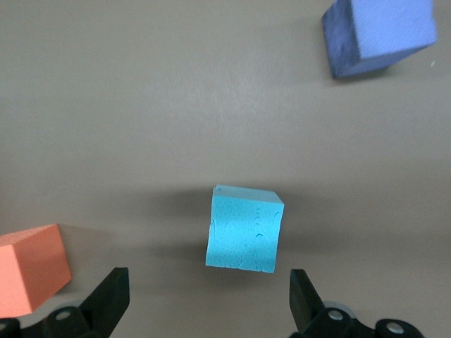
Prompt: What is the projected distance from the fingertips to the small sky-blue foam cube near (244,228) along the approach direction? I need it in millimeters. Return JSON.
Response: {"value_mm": 59}

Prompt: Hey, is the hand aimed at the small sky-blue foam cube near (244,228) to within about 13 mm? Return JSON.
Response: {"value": false}

